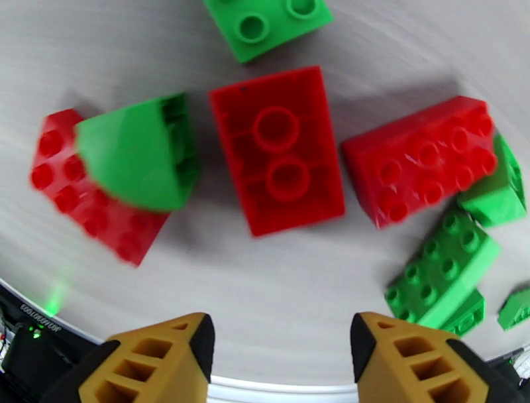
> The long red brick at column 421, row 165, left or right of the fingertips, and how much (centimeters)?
5 centimetres to the right
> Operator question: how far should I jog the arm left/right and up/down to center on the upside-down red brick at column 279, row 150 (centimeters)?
0 centimetres to the left and 6 centimetres up
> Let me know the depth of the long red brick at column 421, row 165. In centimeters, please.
9 centimetres
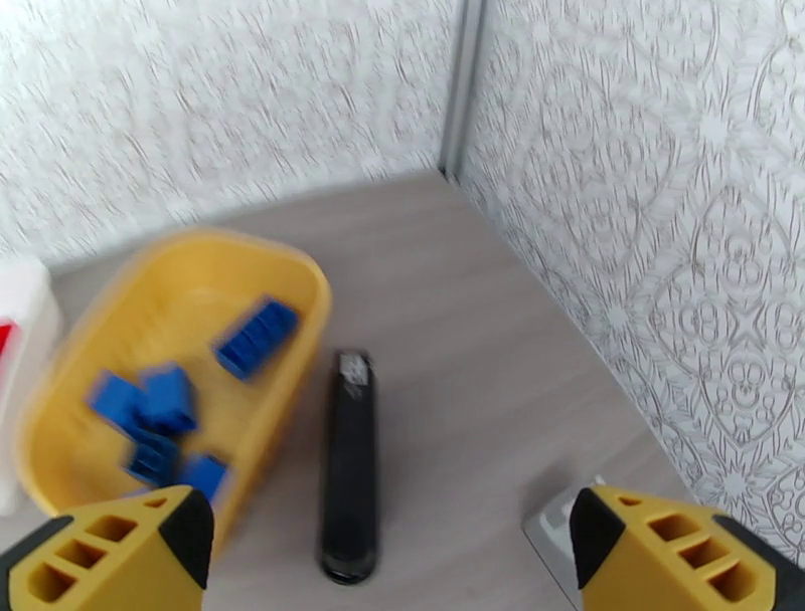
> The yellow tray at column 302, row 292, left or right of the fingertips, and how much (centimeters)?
7 centimetres to the left
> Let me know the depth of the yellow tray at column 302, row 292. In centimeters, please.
31 centimetres
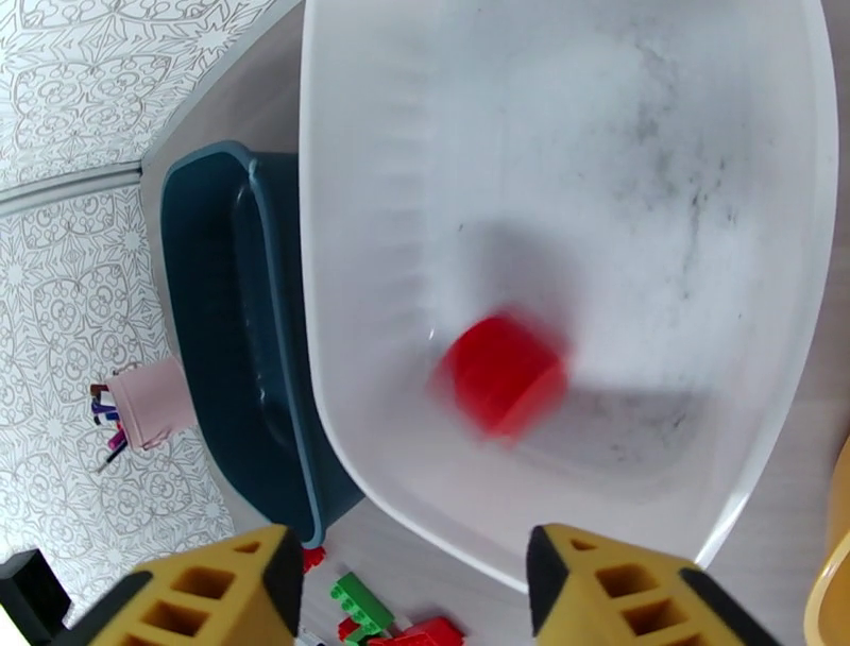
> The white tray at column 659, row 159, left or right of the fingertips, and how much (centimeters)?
8 centimetres to the right
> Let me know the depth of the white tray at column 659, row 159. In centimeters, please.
13 centimetres
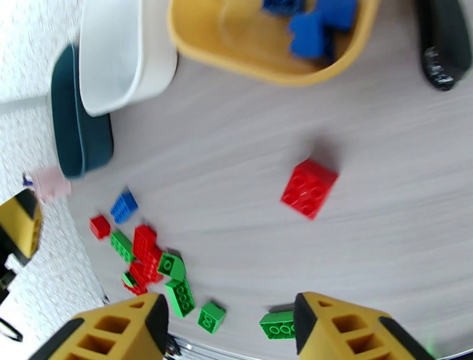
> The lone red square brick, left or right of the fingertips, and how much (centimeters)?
5 centimetres to the right
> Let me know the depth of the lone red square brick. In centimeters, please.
18 centimetres
